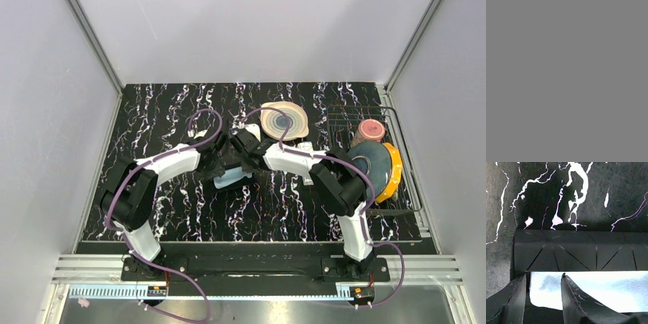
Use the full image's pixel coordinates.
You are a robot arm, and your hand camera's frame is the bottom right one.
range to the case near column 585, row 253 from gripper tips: 4 cm
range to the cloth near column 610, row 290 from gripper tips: 6 cm
